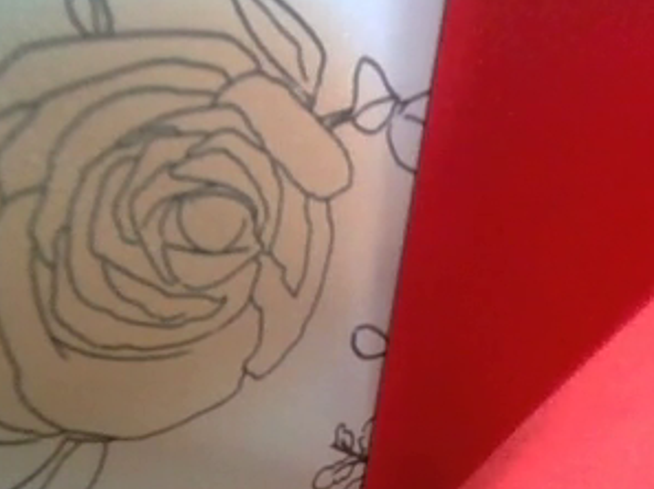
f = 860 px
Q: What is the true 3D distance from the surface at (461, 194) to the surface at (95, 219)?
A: 1.1 inches
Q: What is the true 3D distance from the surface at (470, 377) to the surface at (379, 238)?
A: 0.7 inches
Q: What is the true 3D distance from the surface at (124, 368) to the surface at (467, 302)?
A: 1.1 inches
